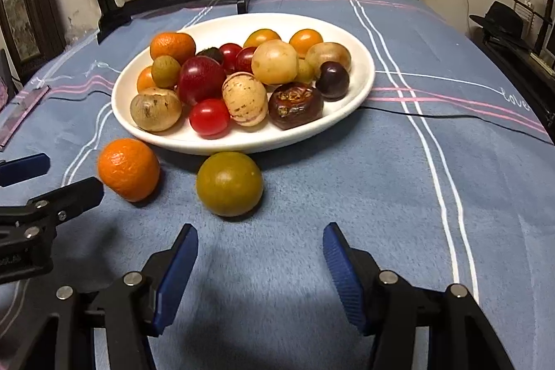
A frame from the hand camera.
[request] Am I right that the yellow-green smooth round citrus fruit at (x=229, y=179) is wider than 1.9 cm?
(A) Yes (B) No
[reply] (A)
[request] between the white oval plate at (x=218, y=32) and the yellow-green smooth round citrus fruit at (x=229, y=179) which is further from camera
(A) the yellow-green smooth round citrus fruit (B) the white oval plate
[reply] (B)
